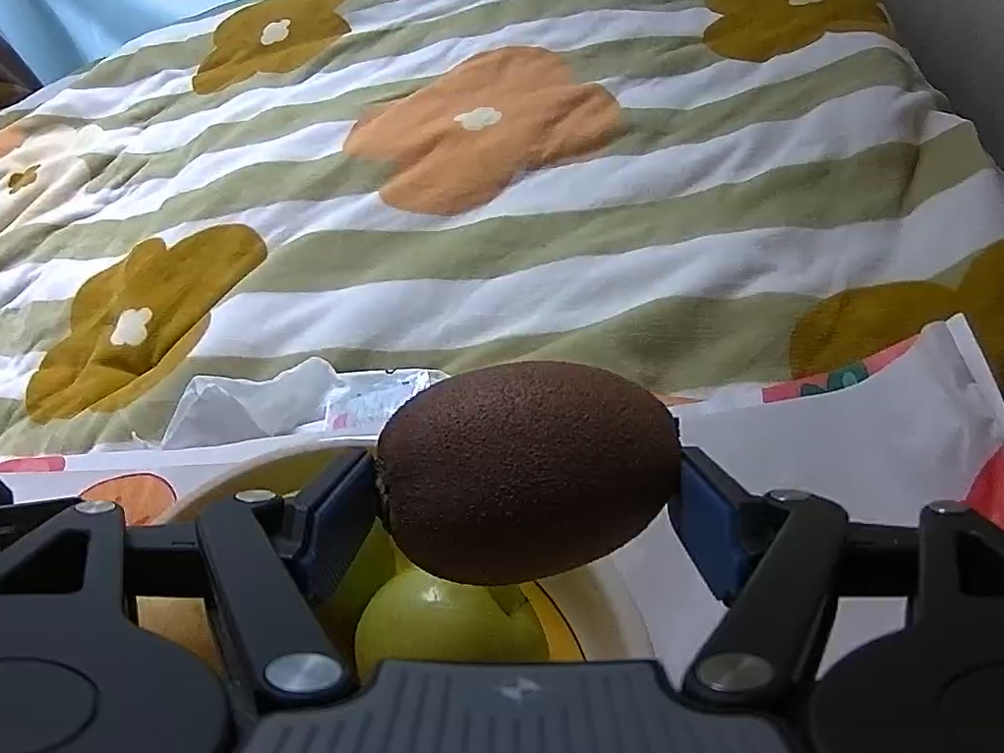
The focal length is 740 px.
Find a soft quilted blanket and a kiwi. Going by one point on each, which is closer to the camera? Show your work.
Soft quilted blanket: at (662, 150), depth ≈ 67.7 cm
Kiwi: at (525, 470), depth ≈ 12.2 cm
Compare the depths: 12.2 < 67.7
Answer: kiwi
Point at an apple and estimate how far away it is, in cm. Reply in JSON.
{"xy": [421, 616], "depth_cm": 18.2}
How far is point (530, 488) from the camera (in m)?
0.12
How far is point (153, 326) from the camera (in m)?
0.66
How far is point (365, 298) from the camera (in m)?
0.61
